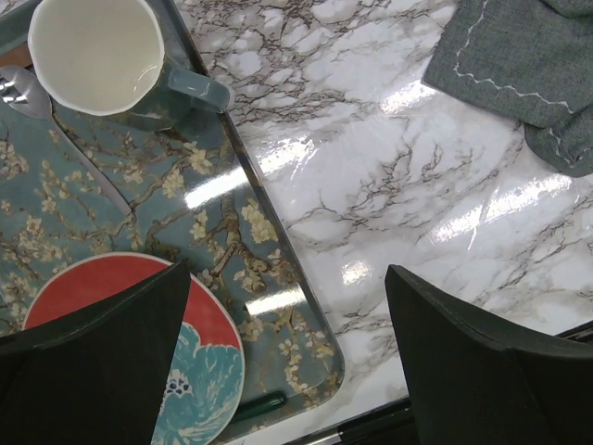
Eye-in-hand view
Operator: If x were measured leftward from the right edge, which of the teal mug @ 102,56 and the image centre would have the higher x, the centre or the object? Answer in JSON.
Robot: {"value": "the object"}
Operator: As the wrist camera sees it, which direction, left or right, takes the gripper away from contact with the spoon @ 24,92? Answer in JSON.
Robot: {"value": "right"}
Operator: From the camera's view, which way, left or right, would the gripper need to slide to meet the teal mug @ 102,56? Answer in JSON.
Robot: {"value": "left"}
